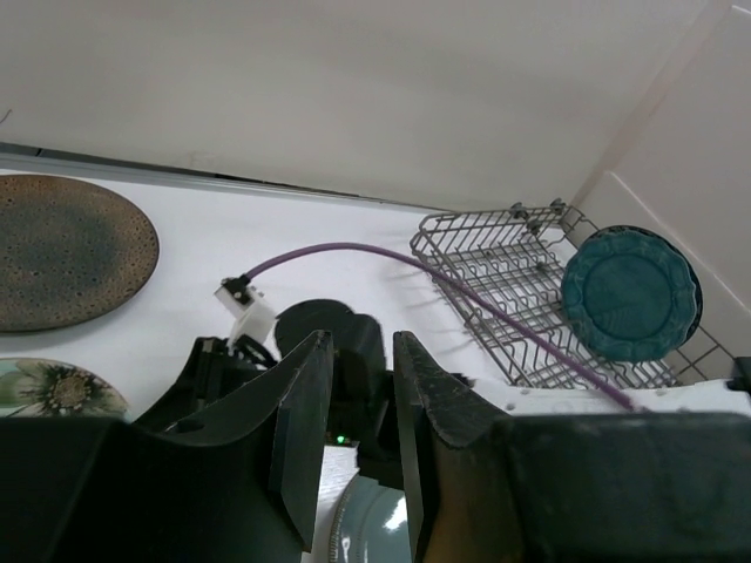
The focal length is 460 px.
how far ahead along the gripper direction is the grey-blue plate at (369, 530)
Roughly 12 millimeters
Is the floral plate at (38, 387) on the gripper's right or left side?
Left
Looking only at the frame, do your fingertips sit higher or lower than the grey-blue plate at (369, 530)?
Higher
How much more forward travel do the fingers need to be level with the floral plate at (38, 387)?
Roughly 105 millimeters
